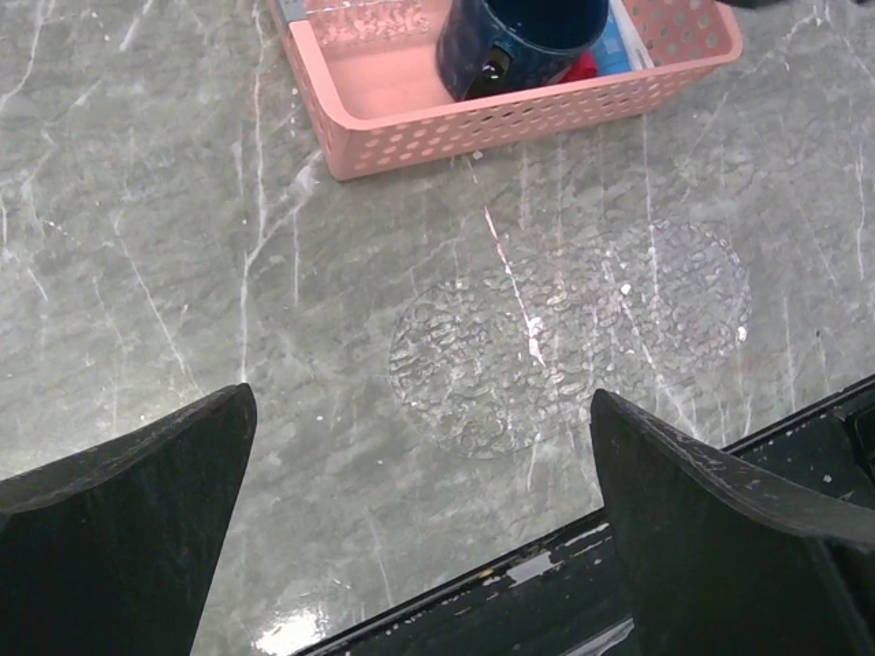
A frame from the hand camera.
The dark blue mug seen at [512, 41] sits 33.4 cm from the camera.
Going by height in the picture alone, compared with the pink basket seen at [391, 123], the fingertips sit lower.
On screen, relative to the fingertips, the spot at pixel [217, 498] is lower.
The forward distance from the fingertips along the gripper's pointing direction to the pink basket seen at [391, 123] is 19.4 cm.
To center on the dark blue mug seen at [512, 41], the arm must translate right.
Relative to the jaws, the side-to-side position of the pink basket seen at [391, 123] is 2.3 cm to the left.
